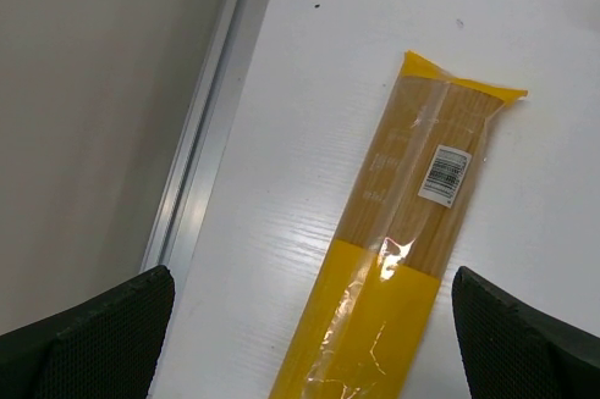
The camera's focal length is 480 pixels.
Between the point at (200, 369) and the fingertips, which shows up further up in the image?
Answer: The fingertips are further up in the image.
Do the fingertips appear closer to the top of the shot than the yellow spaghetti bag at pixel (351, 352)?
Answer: Yes.
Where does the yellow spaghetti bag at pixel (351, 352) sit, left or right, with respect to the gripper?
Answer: Right, as far as I can tell.
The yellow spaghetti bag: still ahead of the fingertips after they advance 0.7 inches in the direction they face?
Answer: yes
